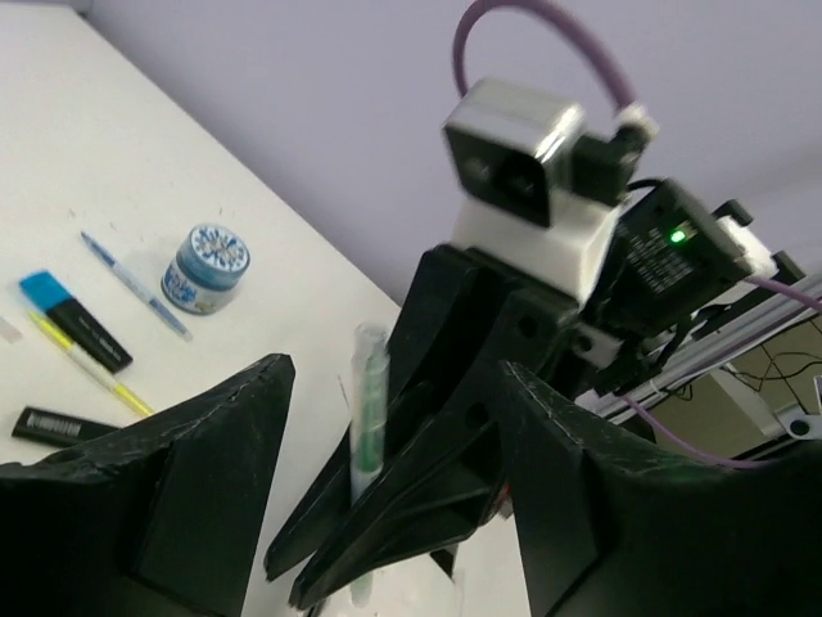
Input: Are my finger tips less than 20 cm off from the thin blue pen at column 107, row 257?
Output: No
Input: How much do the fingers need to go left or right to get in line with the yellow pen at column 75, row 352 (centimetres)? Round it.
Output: 27 left
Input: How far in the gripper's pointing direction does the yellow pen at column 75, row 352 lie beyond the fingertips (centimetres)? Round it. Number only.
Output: 15
